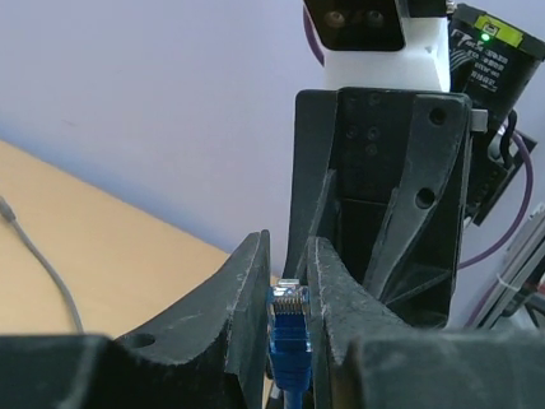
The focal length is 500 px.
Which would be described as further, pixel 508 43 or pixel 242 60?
pixel 242 60

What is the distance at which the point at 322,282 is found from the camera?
0.335 feet

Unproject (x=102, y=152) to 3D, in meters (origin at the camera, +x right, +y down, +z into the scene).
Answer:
(-0.290, -0.090, 0.872)

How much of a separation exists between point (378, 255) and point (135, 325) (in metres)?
0.523

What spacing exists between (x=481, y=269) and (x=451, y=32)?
657 mm

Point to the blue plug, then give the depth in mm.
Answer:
(288, 322), 139 mm

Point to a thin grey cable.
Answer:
(47, 266)

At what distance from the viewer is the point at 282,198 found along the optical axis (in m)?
0.834

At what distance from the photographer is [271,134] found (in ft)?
2.625

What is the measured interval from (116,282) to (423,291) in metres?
0.564

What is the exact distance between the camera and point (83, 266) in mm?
697

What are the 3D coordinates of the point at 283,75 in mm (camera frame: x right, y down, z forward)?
(17, -198, 764)

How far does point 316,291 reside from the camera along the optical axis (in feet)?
0.323

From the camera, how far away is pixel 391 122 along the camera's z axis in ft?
0.696

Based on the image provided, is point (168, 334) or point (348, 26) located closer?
point (168, 334)

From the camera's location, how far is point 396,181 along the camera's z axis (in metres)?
0.217

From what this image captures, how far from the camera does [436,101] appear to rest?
19.6 cm

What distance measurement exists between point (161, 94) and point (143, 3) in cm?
14.1
